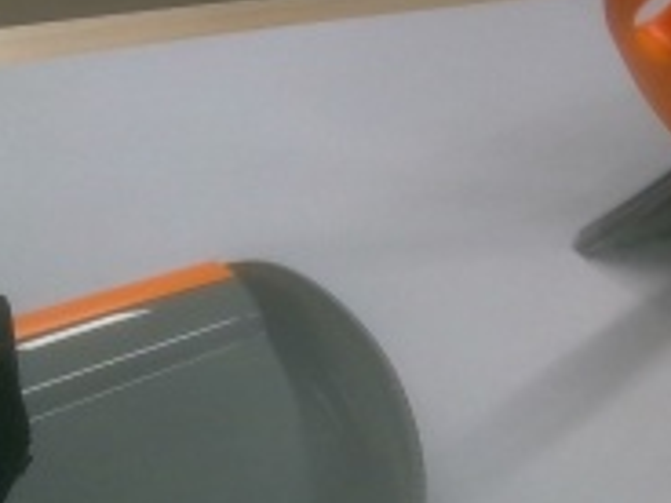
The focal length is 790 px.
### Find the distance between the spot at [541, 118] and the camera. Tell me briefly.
From the lens, the spot at [541, 118] is about 16.0 inches away.

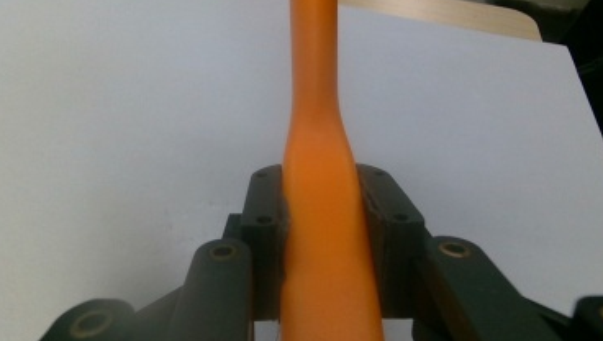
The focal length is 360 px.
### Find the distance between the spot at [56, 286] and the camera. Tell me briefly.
From the lens, the spot at [56, 286] is about 5.6 inches away.

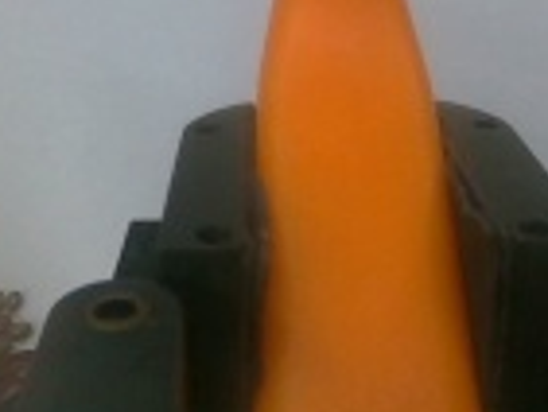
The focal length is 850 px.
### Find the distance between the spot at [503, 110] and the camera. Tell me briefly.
From the lens, the spot at [503, 110] is about 8.4 inches away.

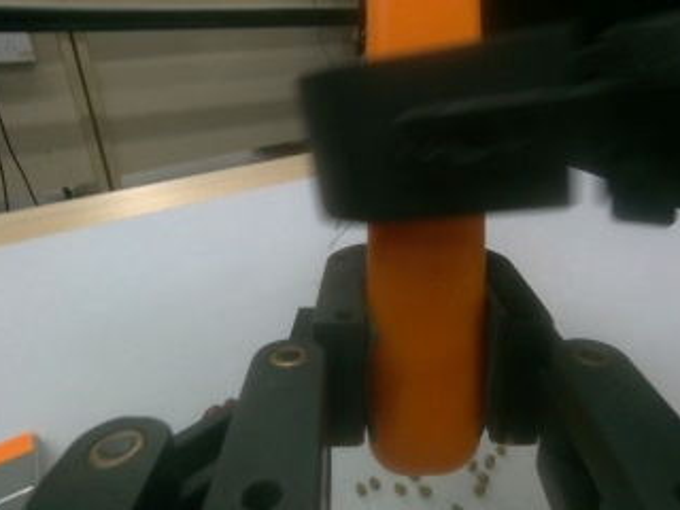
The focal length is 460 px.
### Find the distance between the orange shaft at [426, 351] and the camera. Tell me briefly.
From the lens, the orange shaft at [426, 351] is about 3.3 inches away.

